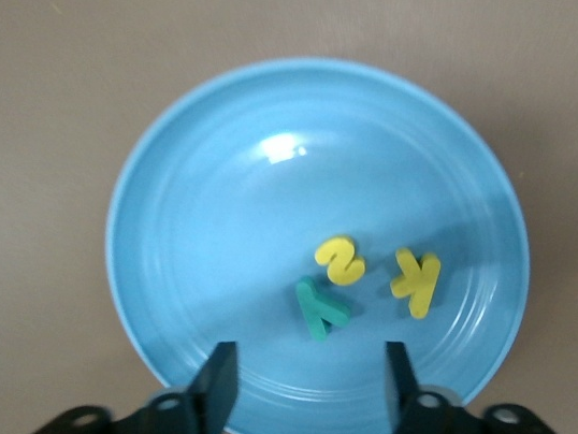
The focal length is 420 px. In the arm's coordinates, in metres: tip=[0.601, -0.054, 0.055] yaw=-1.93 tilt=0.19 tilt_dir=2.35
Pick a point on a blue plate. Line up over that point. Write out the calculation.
Blue plate: pixel (284, 156)
Spot straight below the gripper: (323, 302)
Gap right in the picture ≈ -0.018 m
Gap up in the picture ≈ 0.073 m
Picture right, in the arm's axes = (cos(yaw), sin(yaw)) = (cos(-1.93), sin(-1.93)) = (-0.352, -0.936)
Picture up, in the arm's axes = (-sin(yaw), cos(yaw)) = (0.936, -0.352)
Move = gap right · picture right + gap up · picture up = -0.018 · (-0.352, -0.936) + 0.073 · (0.936, -0.352) = (0.075, -0.009) m
Target = tip + move = (0.601, -0.054) + (0.075, -0.009) = (0.676, -0.063) m
Distance to move = √(0.075² + (-0.009)²) = 0.076 m
Lined up before moving (within 0.02 m)? 0.076 ≥ 0.02, so no
